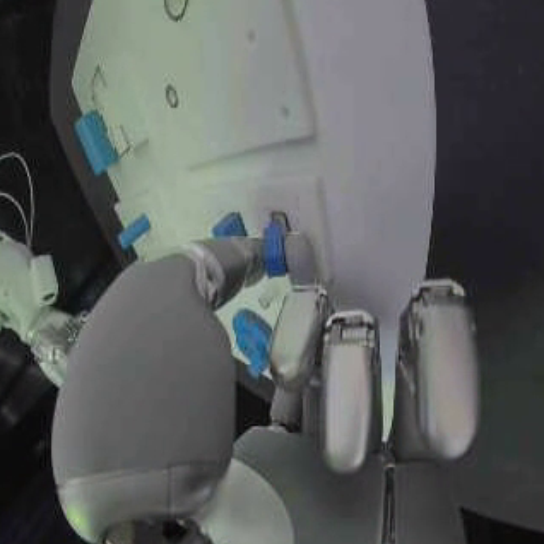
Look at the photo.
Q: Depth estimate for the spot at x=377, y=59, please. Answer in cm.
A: 6.8 cm
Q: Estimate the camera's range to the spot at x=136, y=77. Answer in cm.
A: 13.6 cm
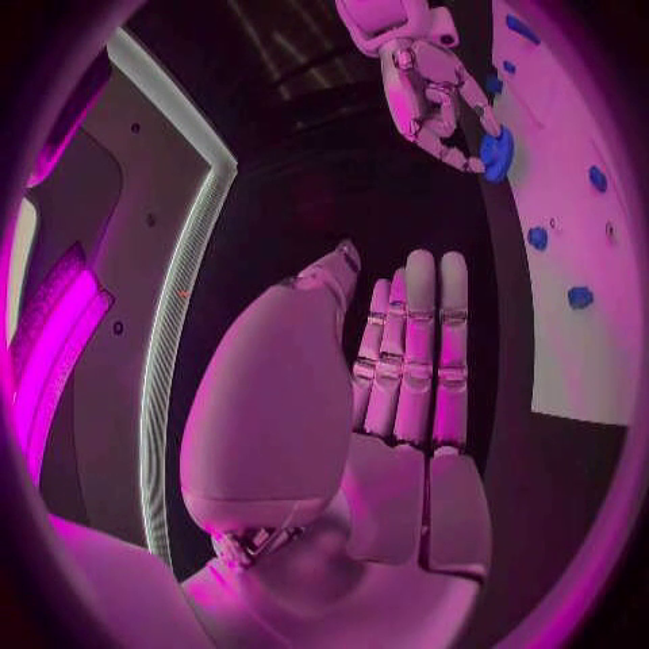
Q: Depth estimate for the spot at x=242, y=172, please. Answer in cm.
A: 136.7 cm
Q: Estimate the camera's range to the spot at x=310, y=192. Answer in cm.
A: 91.2 cm
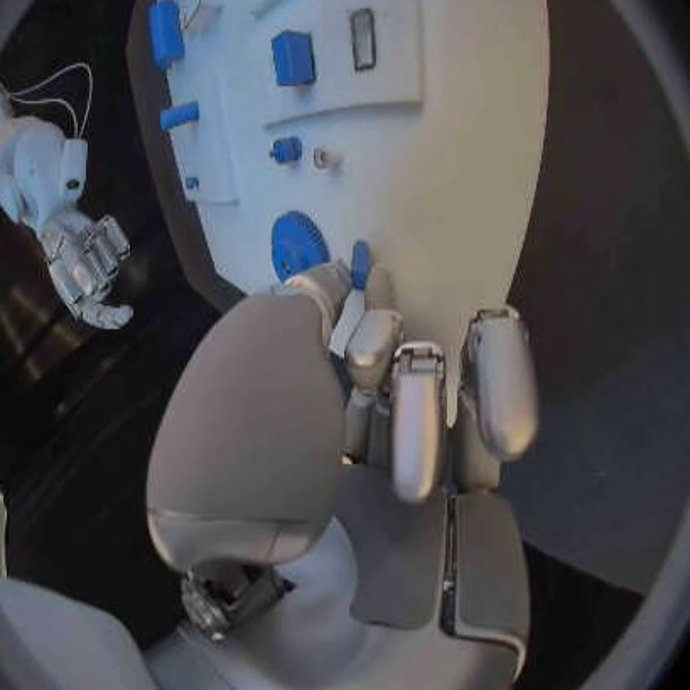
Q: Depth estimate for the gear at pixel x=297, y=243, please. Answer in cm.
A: 15.3 cm
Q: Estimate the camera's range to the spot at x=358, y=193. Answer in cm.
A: 12.0 cm
